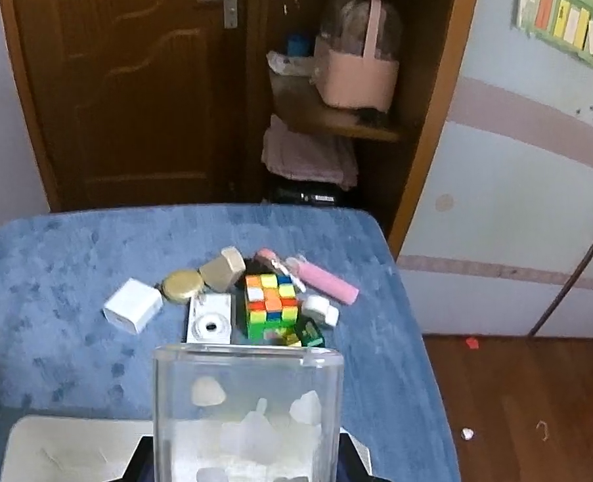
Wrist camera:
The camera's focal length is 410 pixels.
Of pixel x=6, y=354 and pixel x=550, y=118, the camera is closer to pixel x=6, y=354.
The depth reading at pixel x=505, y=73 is 28.6 inches.
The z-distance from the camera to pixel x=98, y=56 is 45.7 inches.
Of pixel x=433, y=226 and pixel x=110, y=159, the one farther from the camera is pixel x=110, y=159.
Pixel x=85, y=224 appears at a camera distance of 22.5 inches.
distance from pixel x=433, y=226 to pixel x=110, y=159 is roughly 45.6 inches
